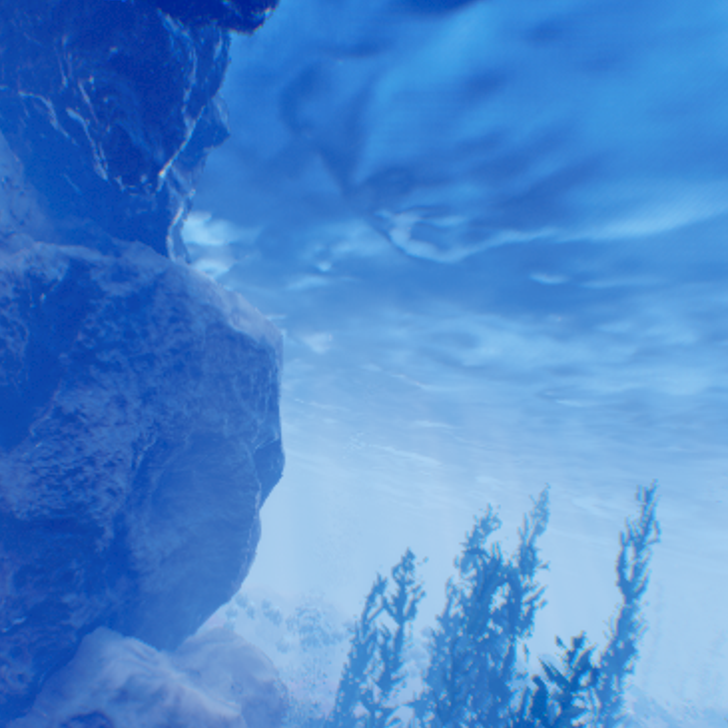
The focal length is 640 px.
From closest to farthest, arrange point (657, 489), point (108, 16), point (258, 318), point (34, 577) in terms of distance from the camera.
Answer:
point (108, 16) → point (34, 577) → point (258, 318) → point (657, 489)

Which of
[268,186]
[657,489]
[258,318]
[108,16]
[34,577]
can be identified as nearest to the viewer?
[108,16]

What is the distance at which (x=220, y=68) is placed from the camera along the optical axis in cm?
929

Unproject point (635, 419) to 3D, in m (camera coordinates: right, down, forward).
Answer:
(8.75, 2.07, 22.87)

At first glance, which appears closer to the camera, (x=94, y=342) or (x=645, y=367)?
(x=94, y=342)

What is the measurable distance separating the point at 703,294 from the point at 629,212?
10.6ft

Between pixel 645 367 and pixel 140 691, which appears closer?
pixel 140 691

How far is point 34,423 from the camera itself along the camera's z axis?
31.3 feet

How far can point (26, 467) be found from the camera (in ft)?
29.3

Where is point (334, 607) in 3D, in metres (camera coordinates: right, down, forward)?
(-1.83, 14.42, 36.15)

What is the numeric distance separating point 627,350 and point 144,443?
41.9ft

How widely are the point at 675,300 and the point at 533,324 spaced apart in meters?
3.44

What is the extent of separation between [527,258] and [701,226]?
3.18 meters

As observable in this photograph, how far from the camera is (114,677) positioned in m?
9.01

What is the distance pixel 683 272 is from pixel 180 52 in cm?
1022

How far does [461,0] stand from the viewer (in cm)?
912

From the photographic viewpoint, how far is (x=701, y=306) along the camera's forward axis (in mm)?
14971

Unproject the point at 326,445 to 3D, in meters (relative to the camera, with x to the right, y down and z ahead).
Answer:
(-2.80, 5.78, 43.51)

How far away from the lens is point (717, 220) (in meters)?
12.2

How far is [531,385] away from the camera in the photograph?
22.1 metres

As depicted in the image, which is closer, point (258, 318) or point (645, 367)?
point (258, 318)

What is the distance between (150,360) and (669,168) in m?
8.69

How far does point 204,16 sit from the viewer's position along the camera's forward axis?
7.72 m
